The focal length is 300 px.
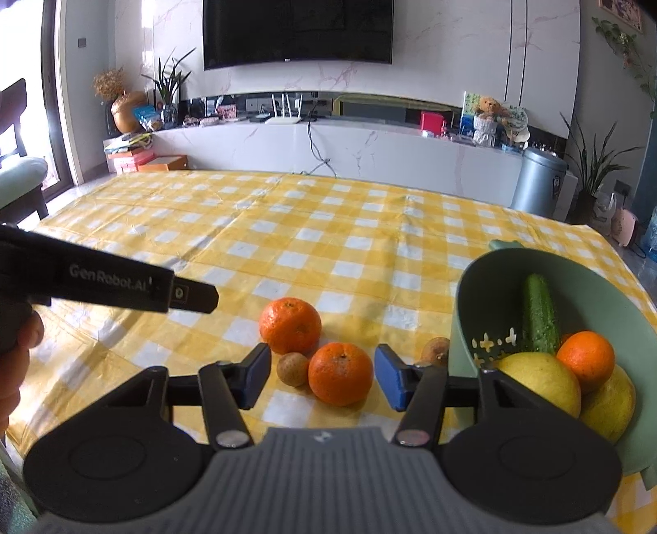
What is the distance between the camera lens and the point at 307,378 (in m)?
0.20

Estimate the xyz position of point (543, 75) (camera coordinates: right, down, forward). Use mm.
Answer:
(1310, -1205, 1180)

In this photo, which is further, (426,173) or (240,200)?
(426,173)

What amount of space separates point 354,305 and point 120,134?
260.9 cm

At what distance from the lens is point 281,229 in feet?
1.28

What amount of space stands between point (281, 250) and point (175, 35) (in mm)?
2313

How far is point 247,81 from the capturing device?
170.2cm

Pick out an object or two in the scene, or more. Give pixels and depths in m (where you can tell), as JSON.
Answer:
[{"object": "bin", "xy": [538, 185], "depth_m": 1.187}, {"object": "green bowl", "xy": [464, 325]}, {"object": "small brown fruit", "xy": [292, 369], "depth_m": 0.199}, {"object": "cucumber", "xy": [540, 314], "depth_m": 0.186}]

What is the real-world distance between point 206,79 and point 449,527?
7.810 feet

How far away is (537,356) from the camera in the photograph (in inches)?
5.04

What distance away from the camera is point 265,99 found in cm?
175.5

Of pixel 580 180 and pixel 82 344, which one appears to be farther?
pixel 580 180

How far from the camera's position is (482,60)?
1275 mm

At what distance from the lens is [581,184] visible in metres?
1.35

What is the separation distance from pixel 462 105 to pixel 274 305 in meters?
1.83

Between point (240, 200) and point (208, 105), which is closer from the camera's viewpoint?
point (240, 200)

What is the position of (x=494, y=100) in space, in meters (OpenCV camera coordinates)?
(0.981, -1.015, 1.357)

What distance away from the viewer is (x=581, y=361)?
0.13m
